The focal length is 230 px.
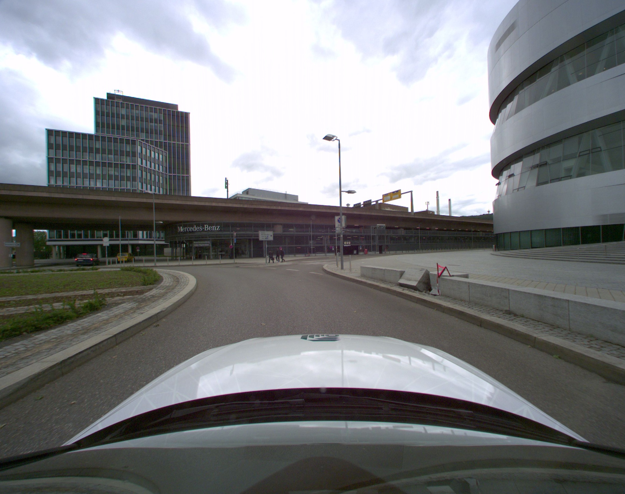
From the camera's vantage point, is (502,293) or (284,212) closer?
(502,293)

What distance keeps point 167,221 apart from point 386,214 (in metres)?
52.0

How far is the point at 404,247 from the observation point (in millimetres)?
65953

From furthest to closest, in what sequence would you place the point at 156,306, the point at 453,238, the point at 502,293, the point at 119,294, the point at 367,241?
1. the point at 453,238
2. the point at 367,241
3. the point at 119,294
4. the point at 156,306
5. the point at 502,293

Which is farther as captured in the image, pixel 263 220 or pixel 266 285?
pixel 263 220

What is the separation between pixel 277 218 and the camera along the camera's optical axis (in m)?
54.2

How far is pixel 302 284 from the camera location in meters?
9.99

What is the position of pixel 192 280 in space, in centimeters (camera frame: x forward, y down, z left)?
(1019, 151, 541)

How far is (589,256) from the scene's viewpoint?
20.1 meters

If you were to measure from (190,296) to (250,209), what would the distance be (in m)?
44.5

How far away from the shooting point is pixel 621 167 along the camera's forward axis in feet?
111

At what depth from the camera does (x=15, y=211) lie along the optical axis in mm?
36327

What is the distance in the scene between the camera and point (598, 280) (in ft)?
26.0

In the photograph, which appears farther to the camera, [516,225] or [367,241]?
[367,241]

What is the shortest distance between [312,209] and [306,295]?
4729 centimetres

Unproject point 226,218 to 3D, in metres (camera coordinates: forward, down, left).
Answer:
(49.37, -5.56, 19.08)

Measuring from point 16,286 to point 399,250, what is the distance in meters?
65.6

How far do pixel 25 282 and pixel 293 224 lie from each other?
162 feet

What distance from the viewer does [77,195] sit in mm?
36277

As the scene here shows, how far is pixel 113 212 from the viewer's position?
4137 cm

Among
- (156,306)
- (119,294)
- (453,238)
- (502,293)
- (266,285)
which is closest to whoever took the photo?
(502,293)

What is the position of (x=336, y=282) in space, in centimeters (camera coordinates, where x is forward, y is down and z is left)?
(1071, 164, -90)

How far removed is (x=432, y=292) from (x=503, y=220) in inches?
2225
